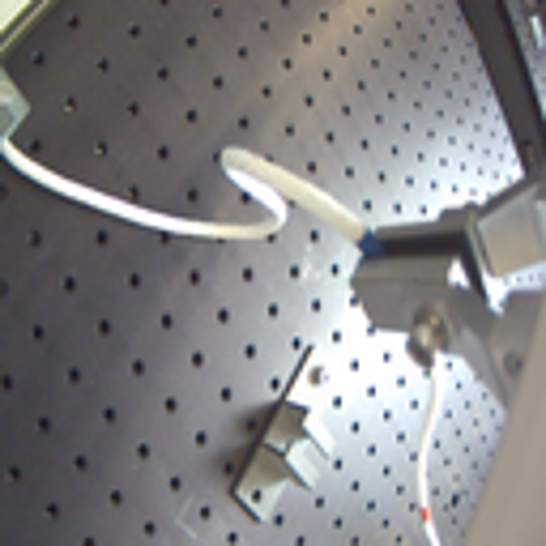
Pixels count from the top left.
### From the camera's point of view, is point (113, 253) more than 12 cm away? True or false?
true

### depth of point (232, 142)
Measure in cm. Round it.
~26 cm

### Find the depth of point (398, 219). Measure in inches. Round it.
~14 in

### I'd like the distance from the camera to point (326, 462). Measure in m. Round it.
~0.30 m

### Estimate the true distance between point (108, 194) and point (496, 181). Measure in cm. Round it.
~40 cm

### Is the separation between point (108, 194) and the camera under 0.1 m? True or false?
false

